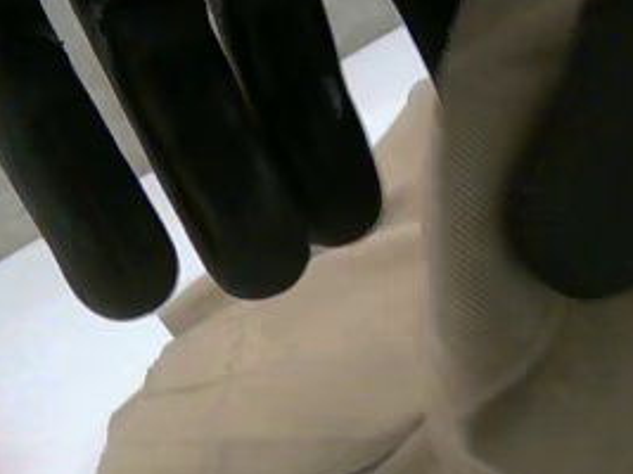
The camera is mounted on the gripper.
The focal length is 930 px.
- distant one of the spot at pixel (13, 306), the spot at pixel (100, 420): the spot at pixel (13, 306)
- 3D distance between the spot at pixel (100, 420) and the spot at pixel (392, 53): 0.422 m
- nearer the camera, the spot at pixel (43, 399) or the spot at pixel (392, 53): the spot at pixel (43, 399)
